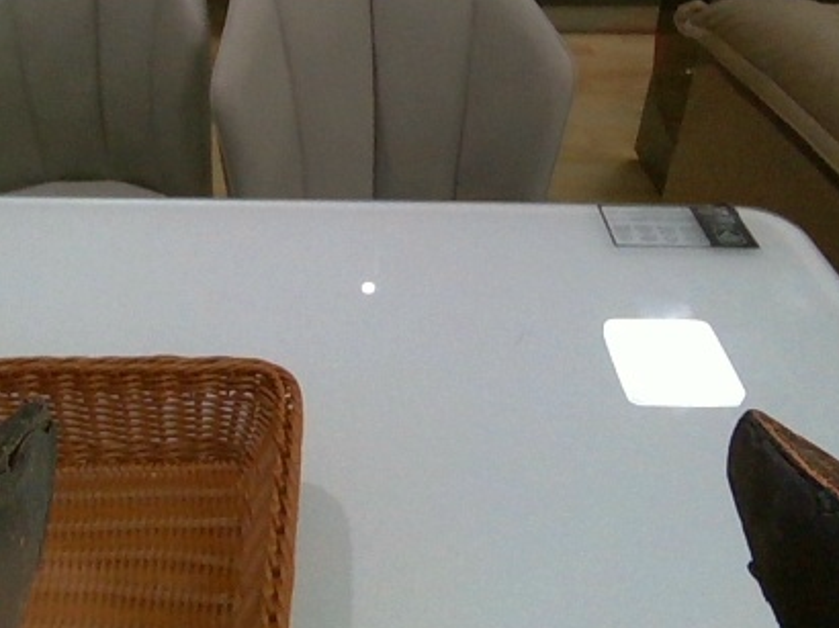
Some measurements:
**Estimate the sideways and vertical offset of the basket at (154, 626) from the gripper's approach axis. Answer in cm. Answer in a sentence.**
In the end effector's frame, pointing the fingers straight at the basket at (154, 626) calls for a shift of 9.9 centimeters left and 31.8 centimeters down.

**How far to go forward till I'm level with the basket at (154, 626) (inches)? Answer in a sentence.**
Along the gripper's pointing direction, the basket at (154, 626) lies ahead of the fingertips by 7.7 inches.

